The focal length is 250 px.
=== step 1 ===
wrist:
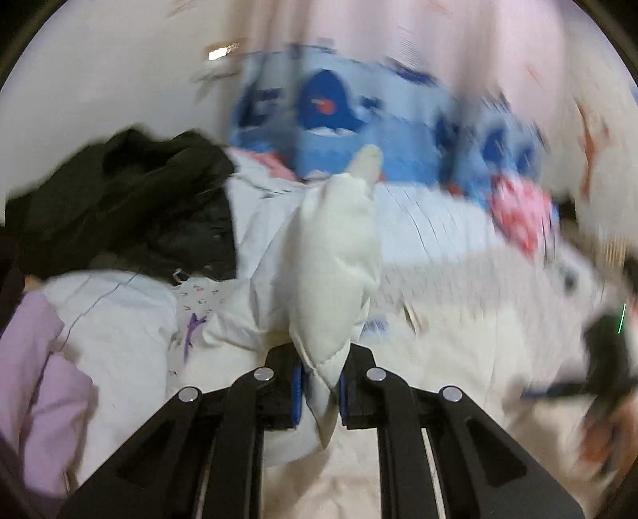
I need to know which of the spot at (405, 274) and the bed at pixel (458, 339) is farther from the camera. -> The spot at (405, 274)
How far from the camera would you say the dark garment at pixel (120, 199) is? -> 11.3 inches
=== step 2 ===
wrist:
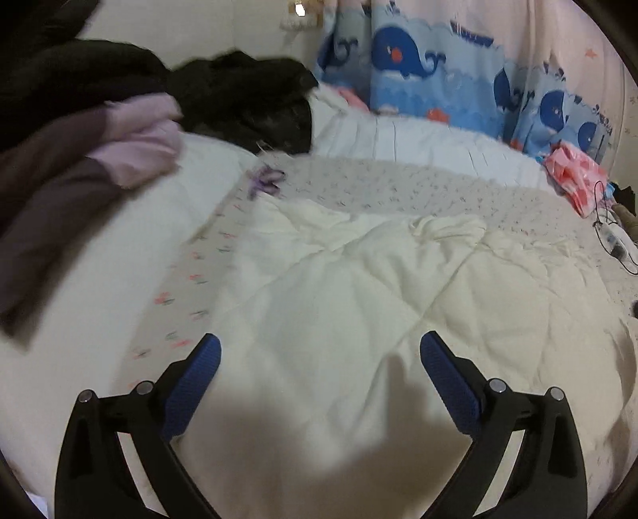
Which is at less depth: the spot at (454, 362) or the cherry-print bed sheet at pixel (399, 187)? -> The spot at (454, 362)
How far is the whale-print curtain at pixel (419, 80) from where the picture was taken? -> 27.4 inches
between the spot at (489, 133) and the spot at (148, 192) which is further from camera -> The spot at (489, 133)
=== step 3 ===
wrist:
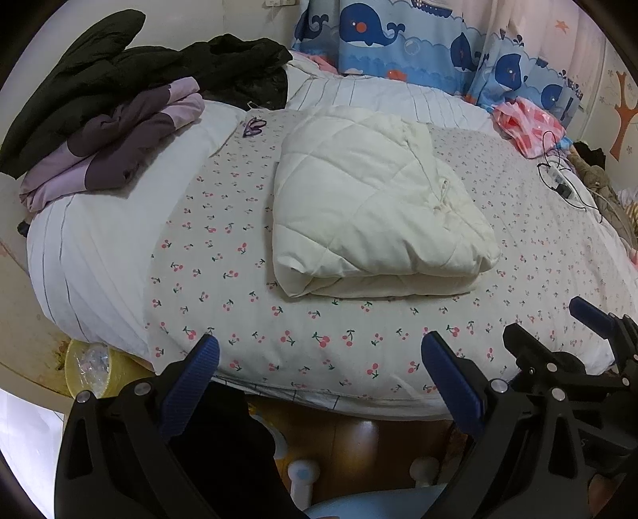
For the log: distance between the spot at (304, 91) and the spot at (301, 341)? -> 35.0 inches
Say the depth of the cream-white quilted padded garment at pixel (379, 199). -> 9.0 inches
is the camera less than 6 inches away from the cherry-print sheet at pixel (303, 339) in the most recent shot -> No
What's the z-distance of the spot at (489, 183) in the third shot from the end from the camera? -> 33.4 inches
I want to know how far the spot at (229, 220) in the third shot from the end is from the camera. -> 19.8 inches
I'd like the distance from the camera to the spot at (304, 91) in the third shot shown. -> 29.5 inches
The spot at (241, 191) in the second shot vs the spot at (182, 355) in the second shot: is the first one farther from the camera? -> Yes
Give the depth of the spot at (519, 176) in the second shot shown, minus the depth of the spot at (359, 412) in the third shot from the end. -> 19.6 inches
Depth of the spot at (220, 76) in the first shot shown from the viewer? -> 26.7 inches
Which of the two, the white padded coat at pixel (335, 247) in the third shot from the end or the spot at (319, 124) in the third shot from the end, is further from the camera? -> The spot at (319, 124) in the third shot from the end
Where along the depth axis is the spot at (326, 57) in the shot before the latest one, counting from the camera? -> 29.0 inches
